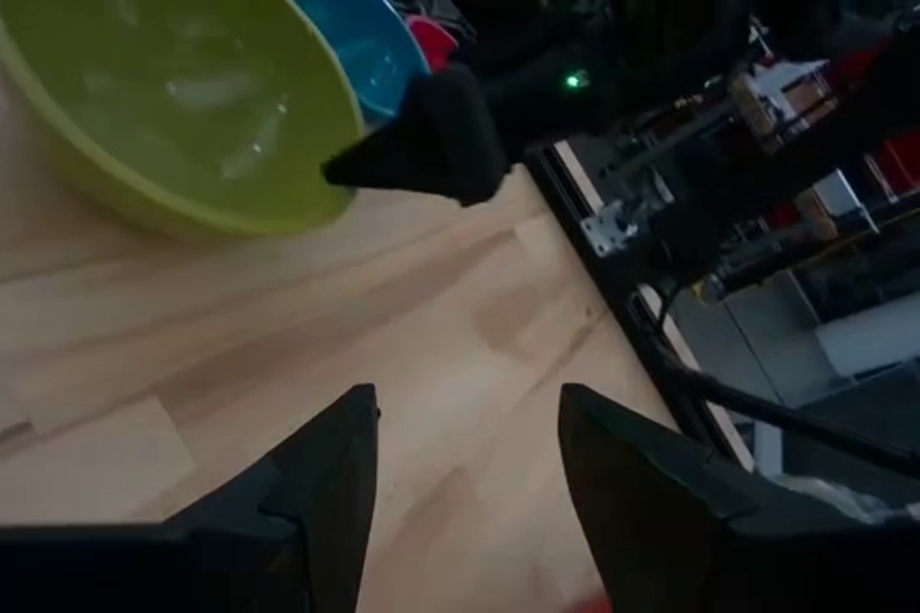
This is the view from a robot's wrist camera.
Input: How far into the scene is the blue bowl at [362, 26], counting from the camera? Answer in a sentence.
Output: The distance from the camera to the blue bowl is 0.448 metres.
Input: To get my fingers lined up with the blue bowl, which way and how far do I move sideways? Answer in a sentence.
Output: To be in line with the blue bowl, the fingertips should slide 0.063 metres to the left.
Input: How far do you have to raise or lower the gripper, in its own frame, to point straight at the blue bowl? Answer in a sentence.
Output: To bring the jaws onto the blue bowl vertically in the wrist view, the gripper should travel 0.121 metres up.
